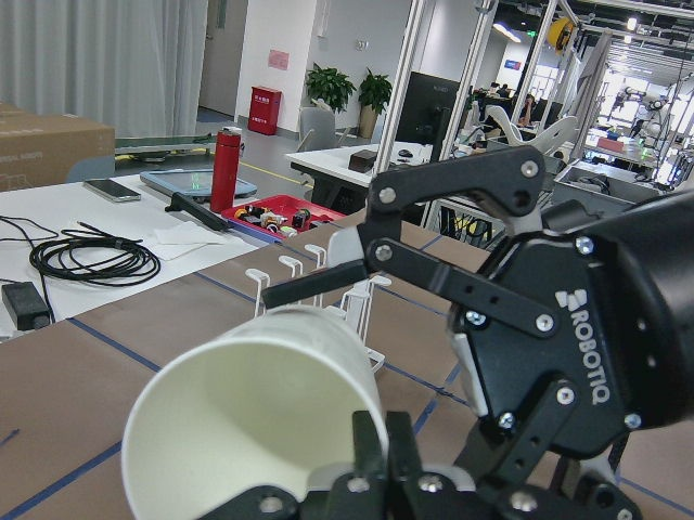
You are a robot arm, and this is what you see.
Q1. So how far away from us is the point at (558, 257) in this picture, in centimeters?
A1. 17.0cm

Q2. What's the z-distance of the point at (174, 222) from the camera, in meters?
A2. 1.276m

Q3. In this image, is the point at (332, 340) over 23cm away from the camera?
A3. No

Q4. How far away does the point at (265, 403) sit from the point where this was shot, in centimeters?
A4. 21.6cm

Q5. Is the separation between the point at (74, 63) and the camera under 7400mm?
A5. Yes

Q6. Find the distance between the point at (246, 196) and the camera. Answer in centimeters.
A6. 154.1cm

